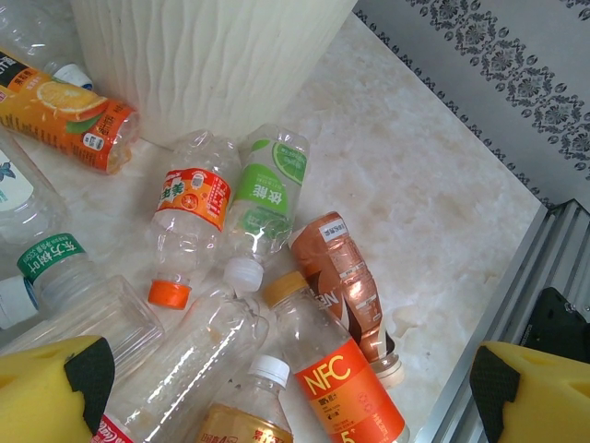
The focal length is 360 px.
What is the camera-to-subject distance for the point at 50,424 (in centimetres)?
7.1

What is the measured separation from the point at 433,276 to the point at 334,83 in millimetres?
290

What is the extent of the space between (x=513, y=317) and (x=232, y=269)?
0.364 meters

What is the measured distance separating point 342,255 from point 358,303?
0.142 ft

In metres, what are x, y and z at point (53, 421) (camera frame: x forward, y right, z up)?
(0.073, -0.048, -0.040)

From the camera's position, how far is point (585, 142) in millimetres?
550

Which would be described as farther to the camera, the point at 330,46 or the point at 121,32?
the point at 330,46

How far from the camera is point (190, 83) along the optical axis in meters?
0.284

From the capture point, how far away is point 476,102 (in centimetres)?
62.5

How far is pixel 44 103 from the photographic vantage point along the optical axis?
0.280 meters

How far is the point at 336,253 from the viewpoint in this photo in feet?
1.035

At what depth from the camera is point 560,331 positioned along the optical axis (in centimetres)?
41.7

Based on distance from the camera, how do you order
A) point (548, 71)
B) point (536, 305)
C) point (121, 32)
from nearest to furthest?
point (121, 32) → point (536, 305) → point (548, 71)

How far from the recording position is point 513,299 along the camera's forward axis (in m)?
0.459

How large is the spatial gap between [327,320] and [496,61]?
528 mm

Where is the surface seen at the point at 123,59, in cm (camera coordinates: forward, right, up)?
(28.1, -12.9, 12.9)

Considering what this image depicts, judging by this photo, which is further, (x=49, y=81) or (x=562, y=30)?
(x=562, y=30)
